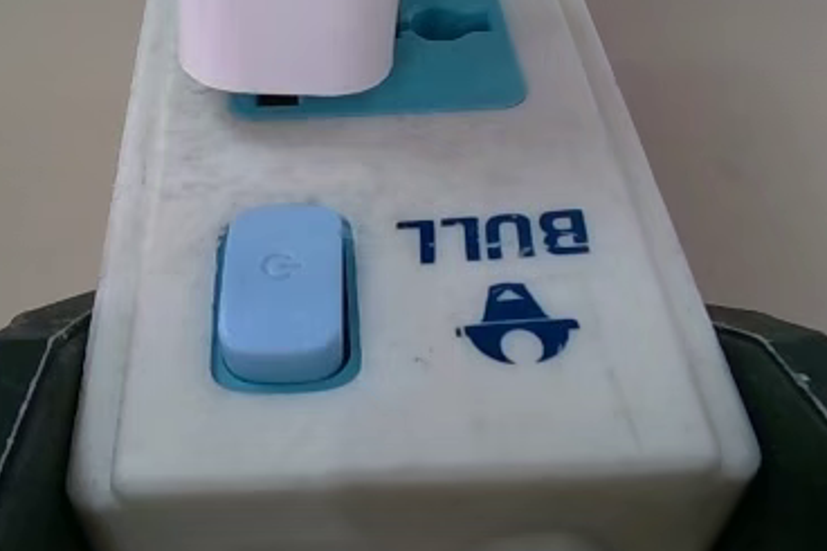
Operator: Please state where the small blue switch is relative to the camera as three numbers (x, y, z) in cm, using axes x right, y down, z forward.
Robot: (-0.3, 0.2, 7.8)
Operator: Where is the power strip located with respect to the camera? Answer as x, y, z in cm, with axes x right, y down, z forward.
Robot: (1.7, 1.5, 6.9)
